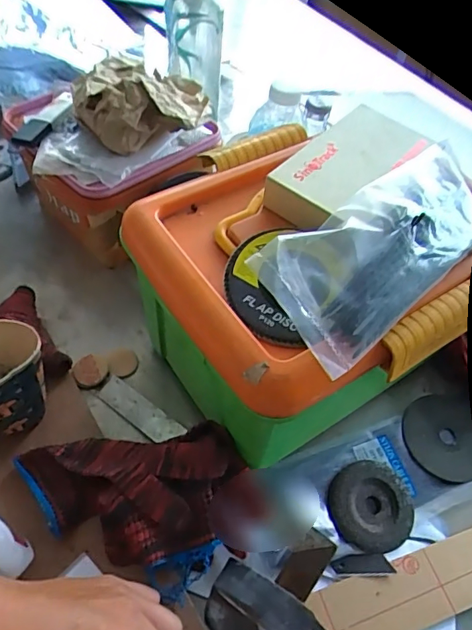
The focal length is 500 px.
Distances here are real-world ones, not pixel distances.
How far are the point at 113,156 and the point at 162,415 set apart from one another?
0.266 m

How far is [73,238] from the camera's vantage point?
604 mm

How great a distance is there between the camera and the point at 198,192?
0.401 metres

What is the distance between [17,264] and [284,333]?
38.1cm

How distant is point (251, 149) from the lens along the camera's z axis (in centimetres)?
42.6

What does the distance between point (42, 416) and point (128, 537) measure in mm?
145

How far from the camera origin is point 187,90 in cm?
57.3

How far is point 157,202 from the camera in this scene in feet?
1.267

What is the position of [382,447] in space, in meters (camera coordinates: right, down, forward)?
(0.140, 0.128, 0.478)

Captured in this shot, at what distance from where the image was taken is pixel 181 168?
0.545m

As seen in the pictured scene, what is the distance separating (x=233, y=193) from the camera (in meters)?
0.415

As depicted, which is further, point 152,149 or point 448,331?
point 152,149

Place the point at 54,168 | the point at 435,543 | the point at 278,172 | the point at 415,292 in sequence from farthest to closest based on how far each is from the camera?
the point at 54,168 > the point at 435,543 > the point at 278,172 > the point at 415,292

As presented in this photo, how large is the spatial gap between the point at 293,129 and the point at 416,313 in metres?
0.214

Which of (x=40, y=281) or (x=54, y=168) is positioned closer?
(x=54, y=168)

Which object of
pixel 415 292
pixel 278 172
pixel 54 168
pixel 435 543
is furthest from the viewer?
pixel 54 168

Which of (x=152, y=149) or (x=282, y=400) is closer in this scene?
(x=282, y=400)

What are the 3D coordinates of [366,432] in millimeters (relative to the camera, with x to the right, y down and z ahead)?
(129, 115, 488)

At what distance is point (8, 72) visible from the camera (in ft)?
1.940

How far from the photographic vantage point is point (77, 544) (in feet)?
1.308

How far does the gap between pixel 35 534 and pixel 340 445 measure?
0.279 meters

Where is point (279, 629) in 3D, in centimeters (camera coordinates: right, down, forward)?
(3.2, 23.3, 37.0)

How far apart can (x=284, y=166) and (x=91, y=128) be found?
237 mm
